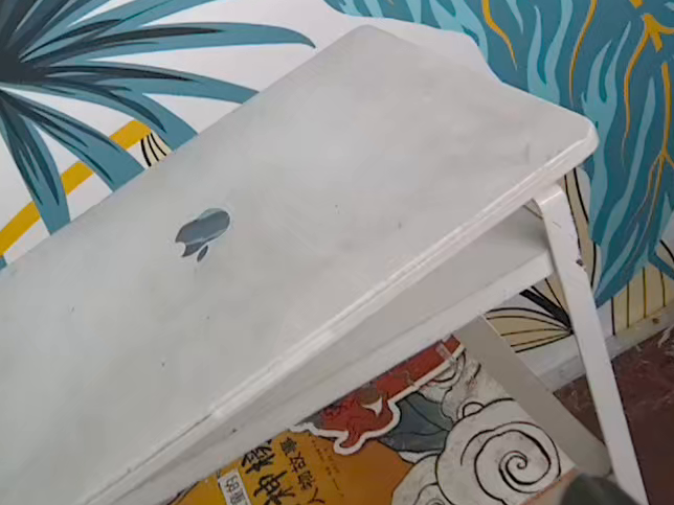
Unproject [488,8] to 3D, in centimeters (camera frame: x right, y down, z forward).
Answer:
(11.9, -18.4, 56.7)

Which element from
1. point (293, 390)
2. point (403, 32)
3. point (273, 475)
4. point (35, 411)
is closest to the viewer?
point (293, 390)

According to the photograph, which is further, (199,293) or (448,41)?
(448,41)

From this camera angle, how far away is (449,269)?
31.6 cm

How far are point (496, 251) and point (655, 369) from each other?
437 millimetres

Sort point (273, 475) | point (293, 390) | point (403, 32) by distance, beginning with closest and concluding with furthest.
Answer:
point (293, 390) → point (273, 475) → point (403, 32)

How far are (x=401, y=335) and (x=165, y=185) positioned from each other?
0.176m

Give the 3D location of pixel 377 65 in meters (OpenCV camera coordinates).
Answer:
(0.022, -0.100, 0.395)

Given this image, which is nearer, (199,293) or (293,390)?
(293,390)

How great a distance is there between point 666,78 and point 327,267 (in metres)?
0.487

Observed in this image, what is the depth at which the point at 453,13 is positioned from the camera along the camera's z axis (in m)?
0.558

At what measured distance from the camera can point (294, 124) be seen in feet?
1.272

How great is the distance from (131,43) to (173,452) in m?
0.303

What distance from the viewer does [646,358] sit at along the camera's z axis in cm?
70.5

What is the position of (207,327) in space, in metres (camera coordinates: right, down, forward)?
(-0.056, 0.028, 0.301)

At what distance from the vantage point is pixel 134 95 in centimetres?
49.3

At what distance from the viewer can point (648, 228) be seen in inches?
28.32

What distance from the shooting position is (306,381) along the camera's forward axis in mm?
295

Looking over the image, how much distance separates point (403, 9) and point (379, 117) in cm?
22.1

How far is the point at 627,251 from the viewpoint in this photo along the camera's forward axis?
28.47 inches

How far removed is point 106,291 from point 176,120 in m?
0.194

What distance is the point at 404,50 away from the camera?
0.392m

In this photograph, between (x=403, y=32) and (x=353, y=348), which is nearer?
(x=353, y=348)
